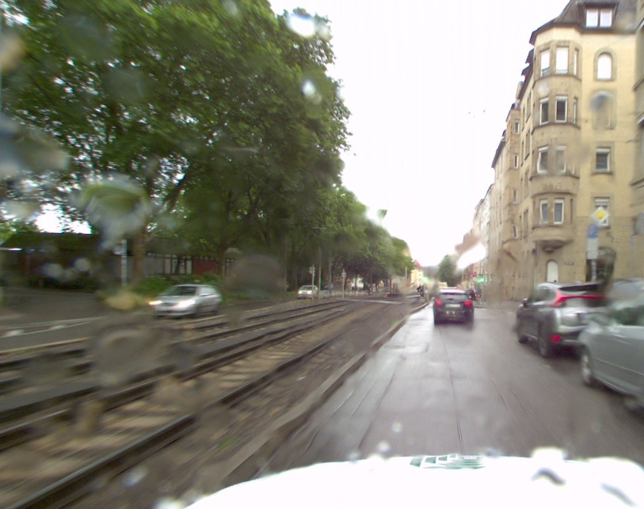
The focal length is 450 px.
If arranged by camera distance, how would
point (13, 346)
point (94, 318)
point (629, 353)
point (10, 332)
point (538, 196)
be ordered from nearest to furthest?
point (629, 353)
point (13, 346)
point (10, 332)
point (94, 318)
point (538, 196)

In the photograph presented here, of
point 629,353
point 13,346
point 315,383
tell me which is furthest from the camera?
point 13,346

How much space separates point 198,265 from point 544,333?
4801 centimetres

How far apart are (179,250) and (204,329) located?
1356 inches

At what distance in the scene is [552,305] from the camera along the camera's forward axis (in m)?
8.40

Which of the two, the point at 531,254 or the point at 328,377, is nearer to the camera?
the point at 328,377

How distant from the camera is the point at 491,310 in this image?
25.4m

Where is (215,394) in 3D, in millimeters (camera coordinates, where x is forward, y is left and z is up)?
(6996, 1406, -1996)

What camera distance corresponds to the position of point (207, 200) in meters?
44.4

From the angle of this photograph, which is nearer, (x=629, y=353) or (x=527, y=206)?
(x=629, y=353)

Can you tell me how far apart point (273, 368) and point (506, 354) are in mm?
4891

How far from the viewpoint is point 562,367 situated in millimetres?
8062

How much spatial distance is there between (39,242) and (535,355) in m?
42.3

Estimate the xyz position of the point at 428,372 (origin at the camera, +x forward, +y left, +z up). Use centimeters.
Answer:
(751, -185, -201)

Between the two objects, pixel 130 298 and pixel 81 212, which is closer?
pixel 130 298

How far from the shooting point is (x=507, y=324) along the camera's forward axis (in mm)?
16495

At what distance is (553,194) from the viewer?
27.6 metres

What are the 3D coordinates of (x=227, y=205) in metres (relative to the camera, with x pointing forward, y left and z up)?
(40.63, 6.97, 3.84)

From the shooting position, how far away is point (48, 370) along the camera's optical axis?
816 centimetres

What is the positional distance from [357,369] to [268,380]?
167 cm

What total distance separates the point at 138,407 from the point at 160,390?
803mm

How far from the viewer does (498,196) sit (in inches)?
2247

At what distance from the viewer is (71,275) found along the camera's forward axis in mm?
38311
